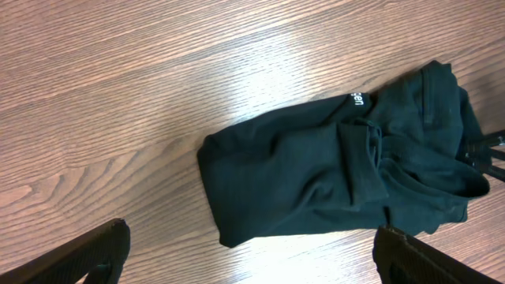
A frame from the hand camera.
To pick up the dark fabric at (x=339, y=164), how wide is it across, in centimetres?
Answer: Somewhere near 16.9 centimetres.
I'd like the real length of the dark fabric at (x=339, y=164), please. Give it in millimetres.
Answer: I make the dark fabric at (x=339, y=164) about 329 millimetres.
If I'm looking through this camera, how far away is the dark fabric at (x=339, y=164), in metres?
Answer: The depth is 0.281 metres.
